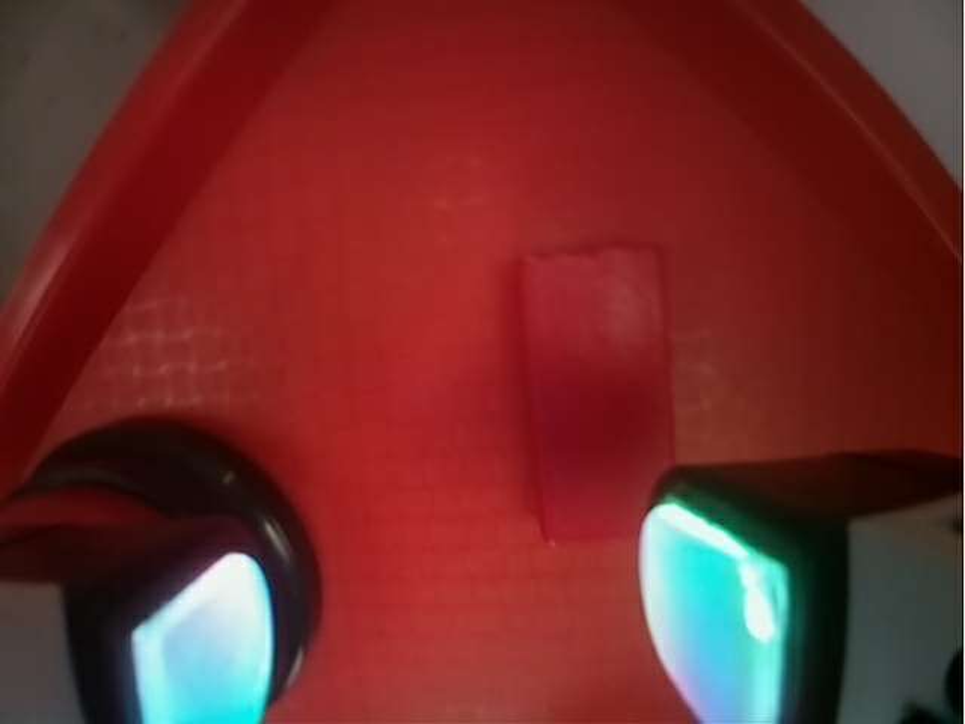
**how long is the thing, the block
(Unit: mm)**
60 mm.

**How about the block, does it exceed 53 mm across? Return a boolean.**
False

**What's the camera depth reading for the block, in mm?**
102 mm.

